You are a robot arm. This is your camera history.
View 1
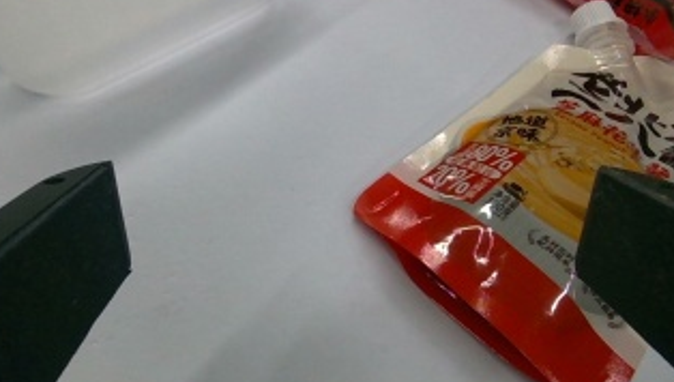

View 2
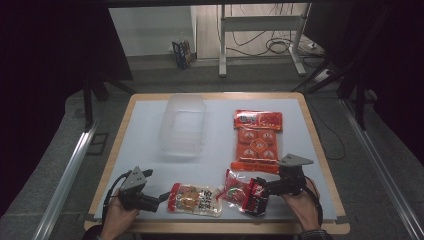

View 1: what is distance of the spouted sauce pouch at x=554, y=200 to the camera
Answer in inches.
5.7

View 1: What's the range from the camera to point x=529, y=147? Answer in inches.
6.3

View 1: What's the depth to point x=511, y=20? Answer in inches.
9.3

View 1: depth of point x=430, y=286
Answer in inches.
5.7

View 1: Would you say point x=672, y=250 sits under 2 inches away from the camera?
No

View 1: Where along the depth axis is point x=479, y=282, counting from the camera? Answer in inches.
5.2

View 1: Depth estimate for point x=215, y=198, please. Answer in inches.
6.5

